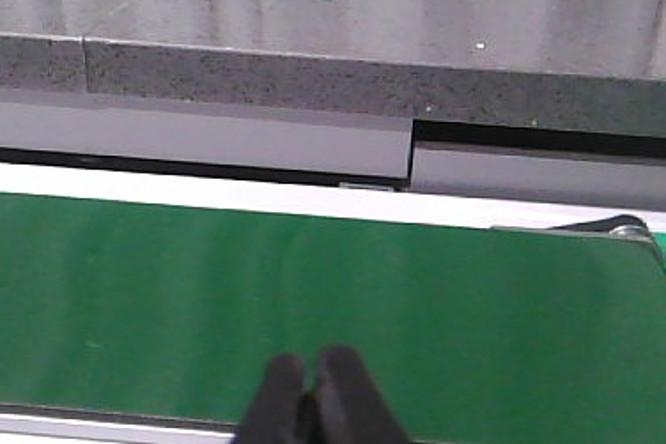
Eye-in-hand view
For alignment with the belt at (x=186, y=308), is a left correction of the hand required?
yes
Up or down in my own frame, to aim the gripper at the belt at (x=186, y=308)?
down
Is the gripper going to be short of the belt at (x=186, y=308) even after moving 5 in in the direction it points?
yes
